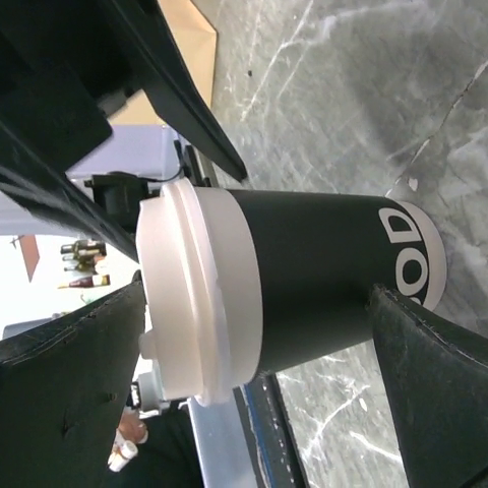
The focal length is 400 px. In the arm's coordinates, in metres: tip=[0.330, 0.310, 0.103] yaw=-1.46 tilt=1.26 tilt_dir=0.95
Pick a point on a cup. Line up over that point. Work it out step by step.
Cup: pixel (260, 279)
Going straight down, the gripper lands at: (437, 268)
Offset right in the picture ≈ 0.015 m, after correcting for the viewing angle (in raw pixels, the point is left of the landing spot)
Offset up in the picture ≈ 0.009 m, after correcting for the viewing angle (in raw pixels, the point is below the landing spot)
Picture right, in the arm's axes = (cos(yaw), sin(yaw)) = (cos(-1.46), sin(-1.46)) = (0.111, -0.994)
Picture up, in the arm's axes = (-sin(yaw), cos(yaw)) = (0.994, 0.111)
Move = offset right × picture right + offset up × picture up = 0.015 × (0.111, -0.994) + 0.009 × (0.994, 0.111) = (0.011, -0.014) m
Target = tip + move = (0.330, 0.310) + (0.011, -0.014) = (0.341, 0.296) m
Distance to move = √(0.011² + (-0.014)²) = 0.018 m
Lined up already (within 0.02 m)? 0.018 < 0.02, so yes
